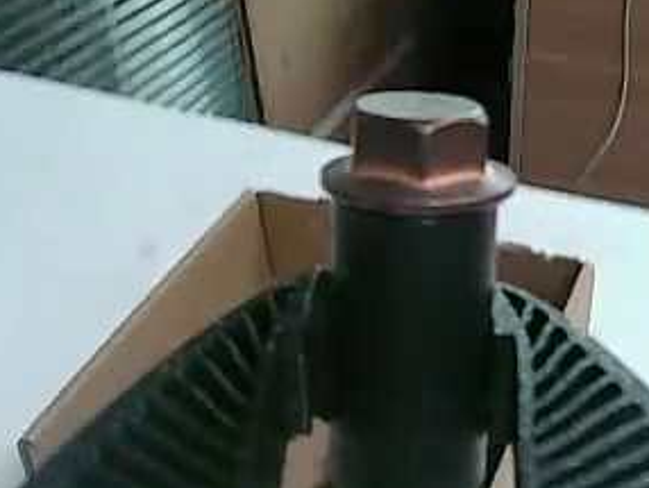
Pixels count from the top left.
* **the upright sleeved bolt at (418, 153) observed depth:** 11.9cm
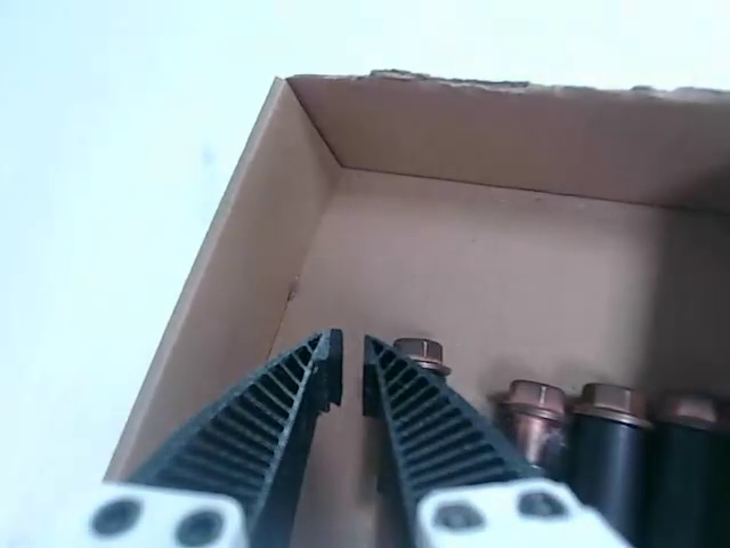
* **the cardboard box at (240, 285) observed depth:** 16.0cm
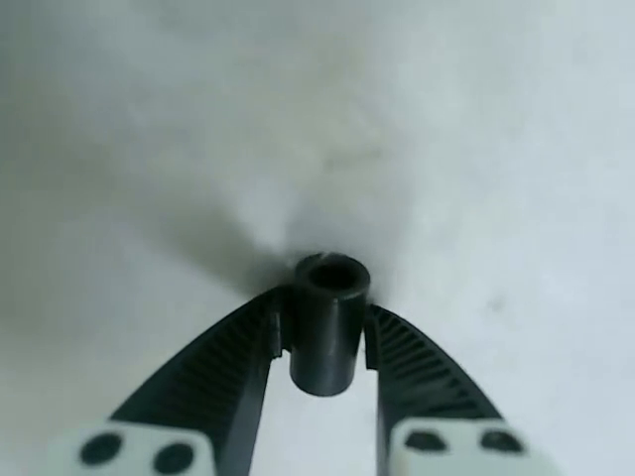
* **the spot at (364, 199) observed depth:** 12.8cm
